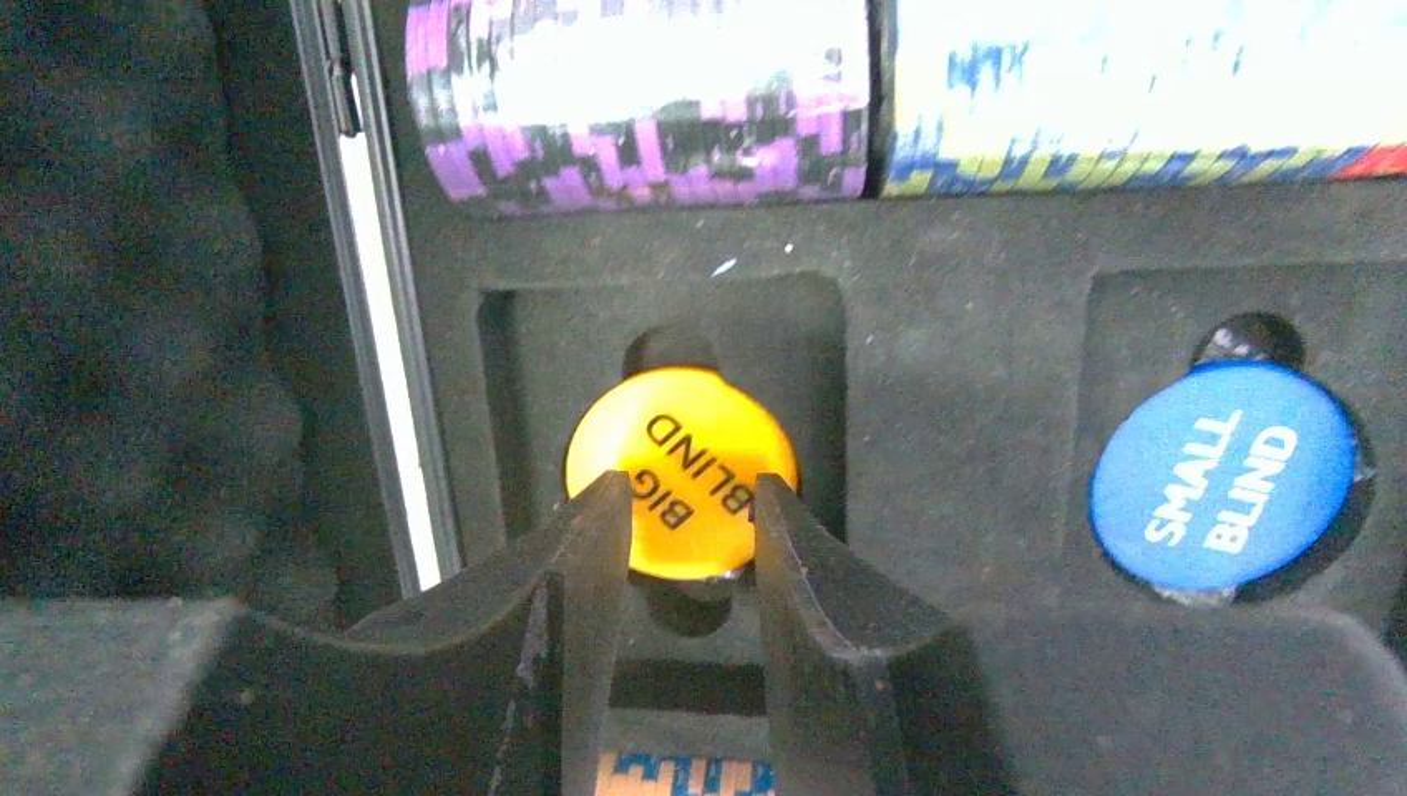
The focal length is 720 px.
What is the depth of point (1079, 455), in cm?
13.7
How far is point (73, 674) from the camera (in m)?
0.031
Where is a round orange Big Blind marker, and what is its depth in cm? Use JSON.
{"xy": [681, 435], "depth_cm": 14.8}
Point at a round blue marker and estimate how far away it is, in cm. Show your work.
Location: (1223, 478)
Edges: (1128, 572), (1317, 383)
Size in the image = sqrt((1317 - 1128)**2 + (572 - 383)**2) = 267 px
True size ~ 4.9 cm
Distance from the camera = focal length * true size / size in the image = 720 * 4.9 / 267 = 13.2 cm
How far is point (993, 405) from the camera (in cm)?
12.5
